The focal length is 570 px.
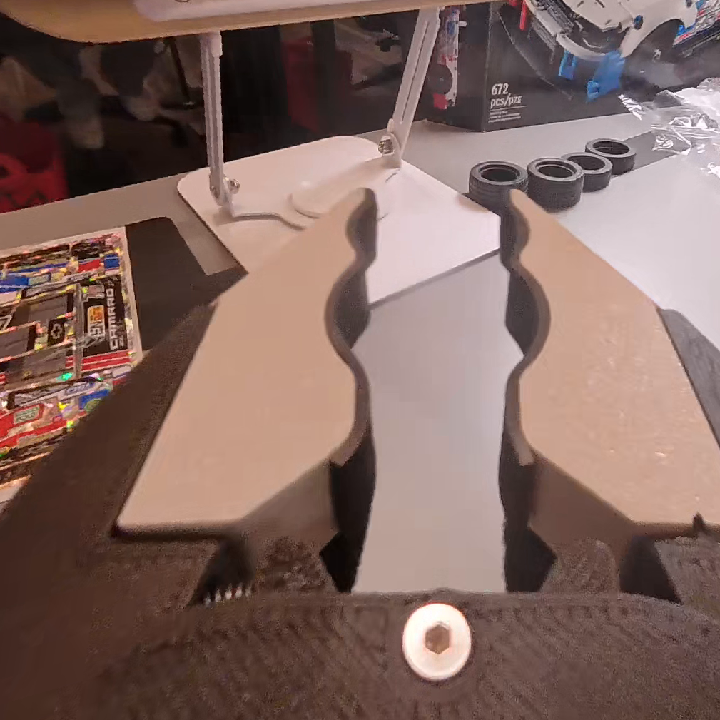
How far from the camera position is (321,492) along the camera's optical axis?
0.074 meters

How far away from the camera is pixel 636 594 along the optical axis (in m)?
0.069

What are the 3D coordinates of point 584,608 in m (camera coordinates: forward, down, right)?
(0.055, 0.022, 0.021)

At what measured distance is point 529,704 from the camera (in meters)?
0.051

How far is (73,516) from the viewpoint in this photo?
0.074m

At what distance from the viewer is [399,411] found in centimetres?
27.2

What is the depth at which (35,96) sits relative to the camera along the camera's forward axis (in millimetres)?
1946

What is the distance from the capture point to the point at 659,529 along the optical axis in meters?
0.064

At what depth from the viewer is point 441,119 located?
0.522 meters

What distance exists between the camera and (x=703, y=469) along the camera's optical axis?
6.8 cm
